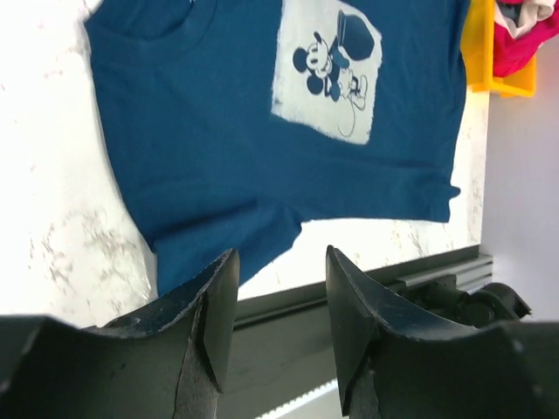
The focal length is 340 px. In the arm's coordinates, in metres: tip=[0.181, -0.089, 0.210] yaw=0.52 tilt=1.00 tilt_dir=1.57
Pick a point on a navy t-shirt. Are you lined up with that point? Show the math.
Navy t-shirt: pixel (257, 117)
Spot straight below the gripper: (145, 221)
Error right in the image ≈ 0.124 m
Error up in the image ≈ 0.109 m
Image right, in the arm's axes = (cos(yaw), sin(yaw)) = (cos(0.52), sin(0.52)) = (0.868, 0.497)
Image up, in the arm's axes = (-sin(yaw), cos(yaw)) = (-0.497, 0.868)
Move = error right · image right + error up · image up = 0.124 · (0.868, 0.497) + 0.109 · (-0.497, 0.868) = (0.053, 0.156) m
New position = tip + move = (0.181, -0.089) + (0.053, 0.156) = (0.234, 0.067) m
Length of the move = √(0.053² + 0.156²) = 0.165 m
Lined up (within 0.02 m)? 0.165 ≥ 0.02, so no
